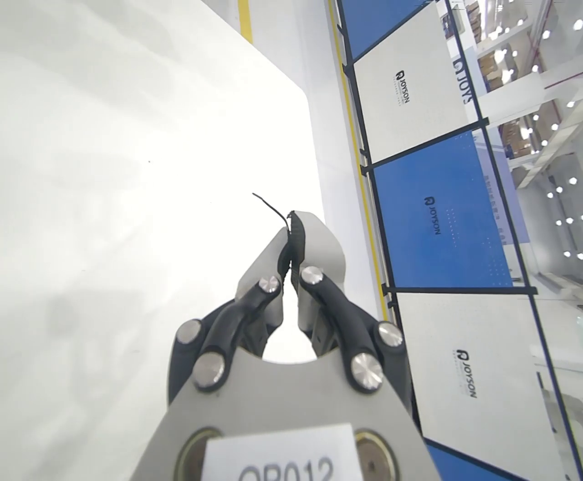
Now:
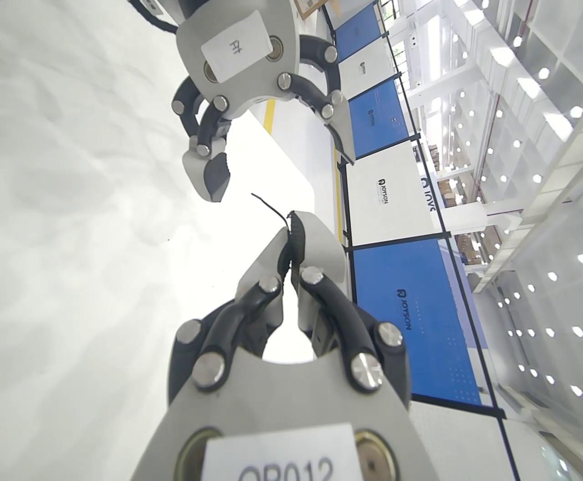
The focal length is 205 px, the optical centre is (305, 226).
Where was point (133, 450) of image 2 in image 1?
[186, 322]
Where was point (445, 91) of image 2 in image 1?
out of view
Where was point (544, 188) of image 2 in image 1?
out of view
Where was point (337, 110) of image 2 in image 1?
out of view
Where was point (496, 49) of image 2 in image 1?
out of view
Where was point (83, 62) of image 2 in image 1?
out of view
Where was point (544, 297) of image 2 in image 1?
out of view
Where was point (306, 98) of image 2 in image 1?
out of view
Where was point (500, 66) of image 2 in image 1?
out of view
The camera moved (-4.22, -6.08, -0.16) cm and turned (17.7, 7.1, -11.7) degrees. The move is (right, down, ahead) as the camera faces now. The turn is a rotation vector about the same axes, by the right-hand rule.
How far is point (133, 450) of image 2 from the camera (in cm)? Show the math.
In image 1: (186, 322)
Lens distortion: too large to triangulate
Depth by eye ≈ 19.3 cm
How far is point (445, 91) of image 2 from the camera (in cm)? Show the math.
In image 1: out of view, so can't triangulate
Depth by eye ≈ 393.8 cm
